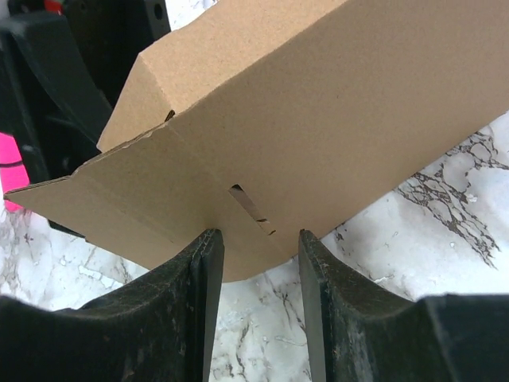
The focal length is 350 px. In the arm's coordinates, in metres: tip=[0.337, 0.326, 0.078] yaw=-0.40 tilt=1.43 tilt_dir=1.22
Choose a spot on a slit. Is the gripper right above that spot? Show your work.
Slit: at (238, 192)
Where the gripper would land: (297, 280)
Gap right in the image ≈ -0.002 m
Gap up in the image ≈ 0.010 m
Image right, in the arm's axes = (cos(yaw), sin(yaw)) = (cos(-0.40), sin(-0.40)) = (0.921, -0.389)
Image up, in the arm's axes = (-sin(yaw), cos(yaw)) = (0.389, 0.921)
Move = gap right * image right + gap up * image up = -0.002 * (0.921, -0.389) + 0.010 * (0.389, 0.921) = (0.002, 0.010) m
New position = tip + move = (0.337, 0.326) + (0.002, 0.010) = (0.339, 0.336) m
Distance to move = sqrt(0.002^2 + 0.010^2) = 0.010 m
Lined up (within 0.02 m)? 0.010 < 0.02, so yes
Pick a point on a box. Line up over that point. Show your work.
Box: at (296, 99)
Where the gripper would land: (297, 280)
Gap right in the image ≈ 0.029 m
Gap up in the image ≈ 0.025 m
Image right, in the arm's axes = (cos(yaw), sin(yaw)) = (cos(-0.40), sin(-0.40)) = (0.921, -0.389)
Image up, in the arm's axes = (-sin(yaw), cos(yaw)) = (0.389, 0.921)
Move = gap right * image right + gap up * image up = 0.029 * (0.921, -0.389) + 0.025 * (0.389, 0.921) = (0.036, 0.012) m
New position = tip + move = (0.337, 0.326) + (0.036, 0.012) = (0.373, 0.338) m
Distance to move = sqrt(0.036^2 + 0.012^2) = 0.038 m
Lined up to begin with (within 0.02 m)? 0.038 >= 0.02, so no
